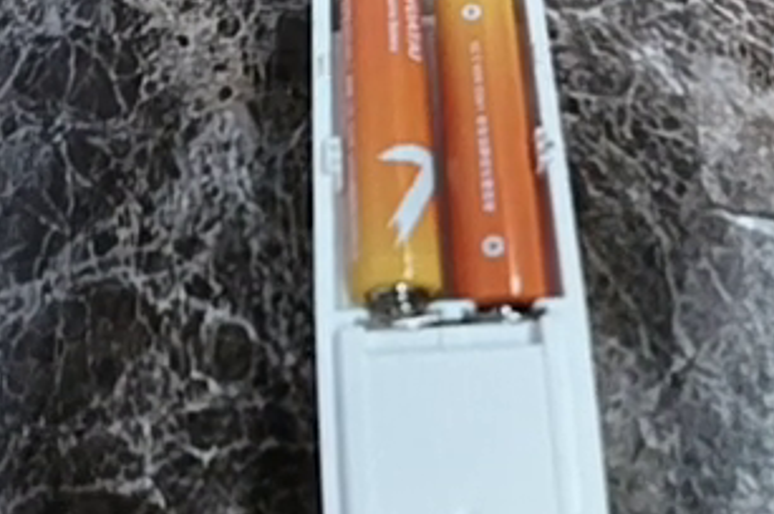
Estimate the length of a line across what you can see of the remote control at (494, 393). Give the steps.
Actual size ≈ 2.8 cm
Opposite edges: (321, 407), (595, 385)
Size in pixels = √((595 − 321)² + (407 − 385)²) = 275 px
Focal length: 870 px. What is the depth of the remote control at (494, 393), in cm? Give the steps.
Distance = focal length × actual size ÷ size in pixels = 870 × 2.8 ÷ 275 = 8.9 cm
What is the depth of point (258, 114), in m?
0.123
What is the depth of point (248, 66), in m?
0.125
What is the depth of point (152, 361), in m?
0.111
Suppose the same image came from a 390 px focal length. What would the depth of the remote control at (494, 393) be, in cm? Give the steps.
Distance = focal length × actual size ÷ size in pixels = 390 × 2.8 ÷ 275 = 4.0 cm
